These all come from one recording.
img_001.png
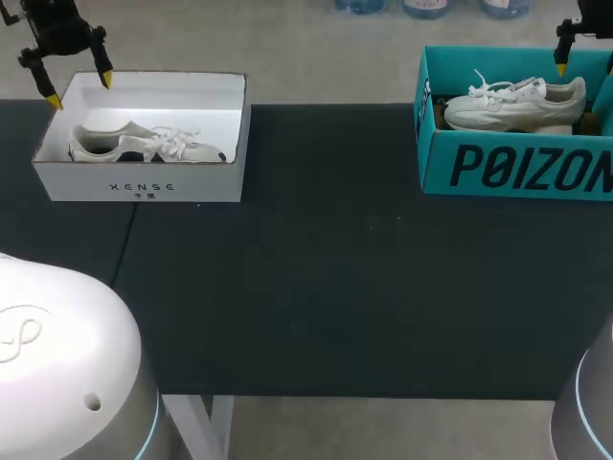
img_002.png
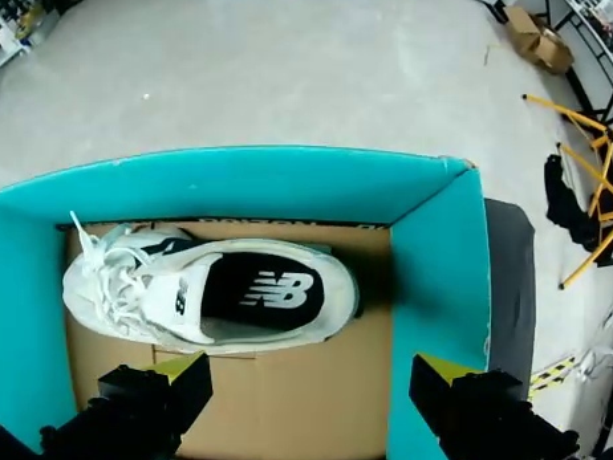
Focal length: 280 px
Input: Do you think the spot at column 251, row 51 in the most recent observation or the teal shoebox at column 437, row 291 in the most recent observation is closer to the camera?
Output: the teal shoebox at column 437, row 291 in the most recent observation
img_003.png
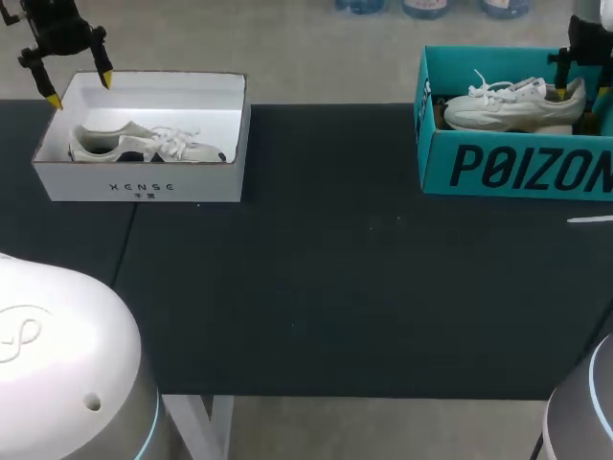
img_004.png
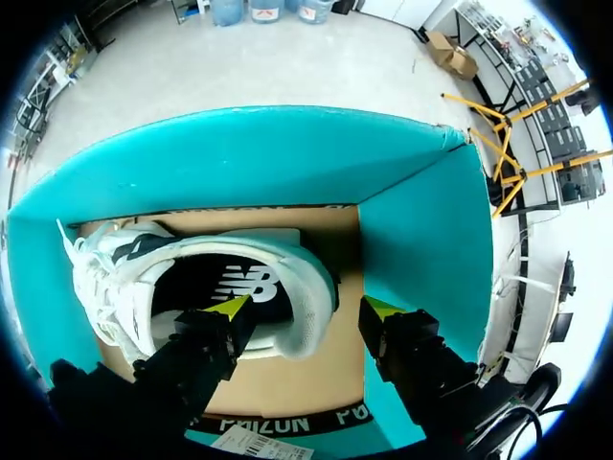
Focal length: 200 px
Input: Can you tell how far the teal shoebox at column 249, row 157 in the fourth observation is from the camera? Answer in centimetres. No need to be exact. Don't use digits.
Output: eight centimetres
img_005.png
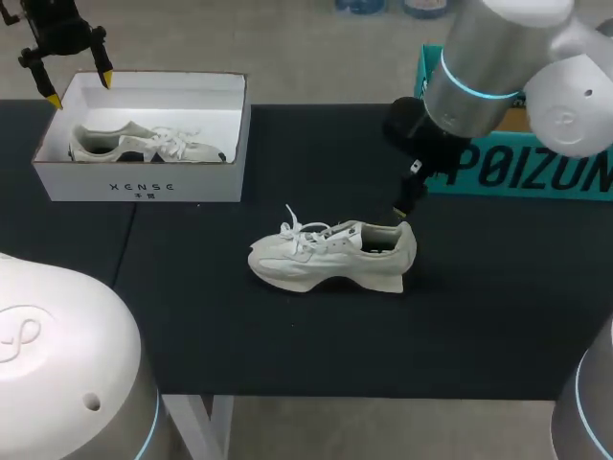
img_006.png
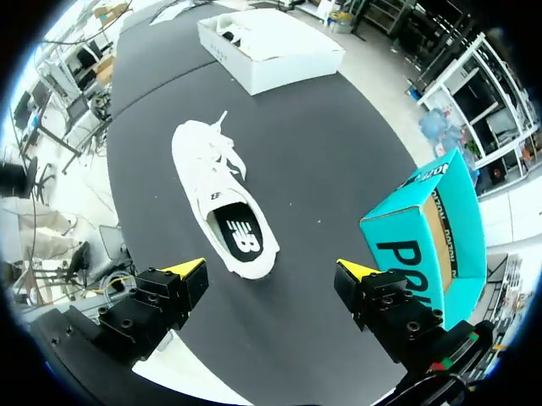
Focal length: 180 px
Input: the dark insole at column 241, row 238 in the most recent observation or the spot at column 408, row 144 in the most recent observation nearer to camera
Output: the dark insole at column 241, row 238 in the most recent observation
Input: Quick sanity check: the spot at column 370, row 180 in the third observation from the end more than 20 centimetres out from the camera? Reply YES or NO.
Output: NO
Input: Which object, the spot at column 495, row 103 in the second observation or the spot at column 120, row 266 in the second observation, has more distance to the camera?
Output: the spot at column 495, row 103 in the second observation
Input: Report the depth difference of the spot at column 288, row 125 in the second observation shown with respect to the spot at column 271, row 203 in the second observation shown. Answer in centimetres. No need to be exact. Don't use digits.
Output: ninety-four centimetres
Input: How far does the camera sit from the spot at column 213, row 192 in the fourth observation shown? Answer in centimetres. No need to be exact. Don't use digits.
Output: twelve centimetres
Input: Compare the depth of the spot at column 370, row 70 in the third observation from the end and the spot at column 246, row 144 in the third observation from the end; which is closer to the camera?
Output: the spot at column 246, row 144 in the third observation from the end
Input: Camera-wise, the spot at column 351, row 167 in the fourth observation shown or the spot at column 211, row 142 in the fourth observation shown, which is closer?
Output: the spot at column 211, row 142 in the fourth observation shown
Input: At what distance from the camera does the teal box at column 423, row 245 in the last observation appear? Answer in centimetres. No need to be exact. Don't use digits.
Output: eighteen centimetres
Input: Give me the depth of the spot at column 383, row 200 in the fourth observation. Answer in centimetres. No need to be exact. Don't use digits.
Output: fifteen centimetres
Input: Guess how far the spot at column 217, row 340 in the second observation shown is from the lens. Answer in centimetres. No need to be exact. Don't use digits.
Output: seventeen centimetres
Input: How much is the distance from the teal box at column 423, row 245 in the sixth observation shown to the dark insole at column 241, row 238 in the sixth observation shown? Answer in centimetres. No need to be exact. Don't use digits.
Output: twenty-seven centimetres
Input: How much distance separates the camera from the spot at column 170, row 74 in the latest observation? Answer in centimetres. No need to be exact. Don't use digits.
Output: thirty-seven centimetres
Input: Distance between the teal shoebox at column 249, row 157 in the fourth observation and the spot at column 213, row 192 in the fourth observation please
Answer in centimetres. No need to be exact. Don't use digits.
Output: five centimetres
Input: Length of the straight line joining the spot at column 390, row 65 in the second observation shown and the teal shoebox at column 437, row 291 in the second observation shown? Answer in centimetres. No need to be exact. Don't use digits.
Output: one hundred forty-six centimetres
